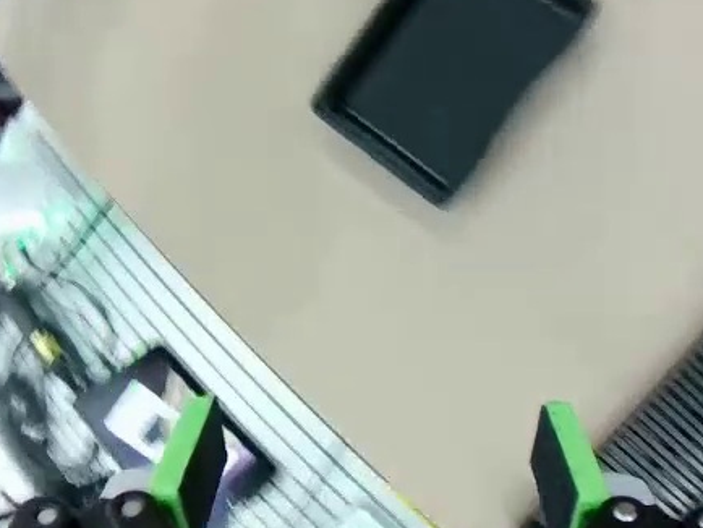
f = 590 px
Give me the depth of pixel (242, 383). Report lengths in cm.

Around 69.3 cm.

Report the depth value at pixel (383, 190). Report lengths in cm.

45.6 cm or so.

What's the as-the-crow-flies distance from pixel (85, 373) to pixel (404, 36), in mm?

Roughly 671 mm in a straight line.

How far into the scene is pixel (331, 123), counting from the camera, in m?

Its depth is about 0.432 m.

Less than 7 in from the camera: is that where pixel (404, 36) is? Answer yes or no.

No

